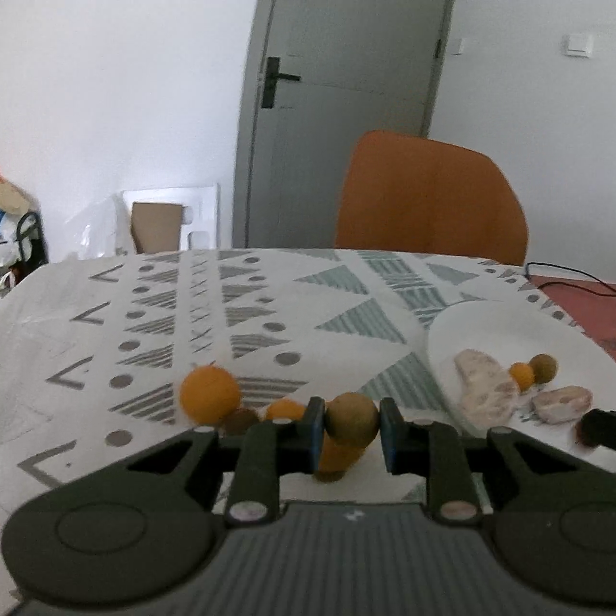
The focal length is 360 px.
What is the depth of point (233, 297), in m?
0.323
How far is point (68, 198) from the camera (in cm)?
114.9
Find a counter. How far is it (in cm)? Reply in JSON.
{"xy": [271, 308], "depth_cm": 31.5}
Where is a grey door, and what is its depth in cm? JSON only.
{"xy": [343, 121], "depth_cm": 139.1}
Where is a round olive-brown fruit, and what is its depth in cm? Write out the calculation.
Location: (352, 417)
Opposite edges: (352, 391), (352, 447)
Apparent span = 447 - 391 = 56 px
Actual span ≈ 2.2 cm
Depth = focal length * actual span / apparent span = 360 * 2.2 / 56 = 14.1 cm
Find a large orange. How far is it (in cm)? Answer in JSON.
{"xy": [336, 460], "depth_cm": 18.1}
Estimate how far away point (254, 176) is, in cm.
141.4
